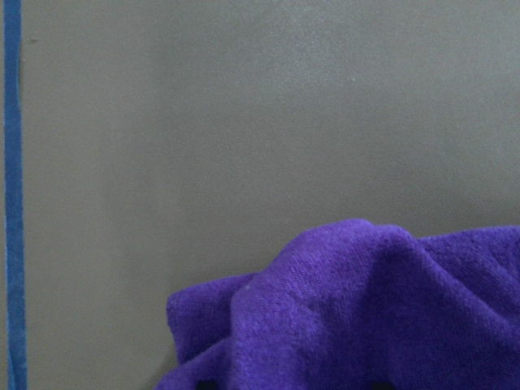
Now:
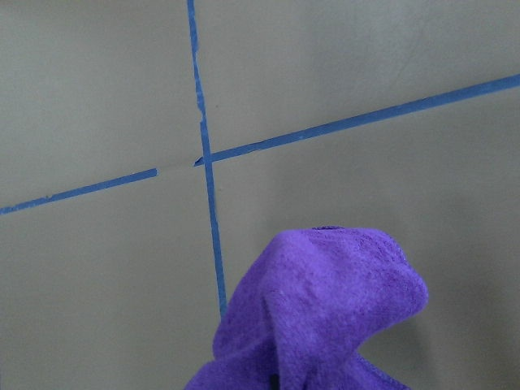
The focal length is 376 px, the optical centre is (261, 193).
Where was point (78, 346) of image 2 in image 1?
out of view
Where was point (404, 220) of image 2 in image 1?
[413, 129]
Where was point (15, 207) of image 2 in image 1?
out of view
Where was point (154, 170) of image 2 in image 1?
out of view
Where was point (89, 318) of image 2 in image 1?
out of view
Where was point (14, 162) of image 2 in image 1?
out of view
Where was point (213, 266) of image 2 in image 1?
[0, 205]
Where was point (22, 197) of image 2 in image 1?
out of view
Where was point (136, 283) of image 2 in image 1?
out of view
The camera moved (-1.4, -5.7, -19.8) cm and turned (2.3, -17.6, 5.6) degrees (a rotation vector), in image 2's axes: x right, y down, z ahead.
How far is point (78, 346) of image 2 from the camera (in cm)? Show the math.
Same point in image 1: out of view, so can't triangulate
Depth by eye ~ 49.1 cm
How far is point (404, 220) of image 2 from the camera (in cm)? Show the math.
Same point in image 1: (413, 129)
Lens distortion: small
Without the rotation = (413, 129) rotated by (-2.3, 17.6, -5.6) degrees = (562, 110)
Shift in x = 562 - 404 = 158 px
Pixels from centre = 562 - 261 = 301 px
Depth = (focal length * move right - pixels from centre * move ahead) / shift = (376 * (-1.4) - 301 * (-19.8)) / 158 = (-526.4 - (-5959.8)) / 158 = 5433.4 / 158 = 34.4 cm
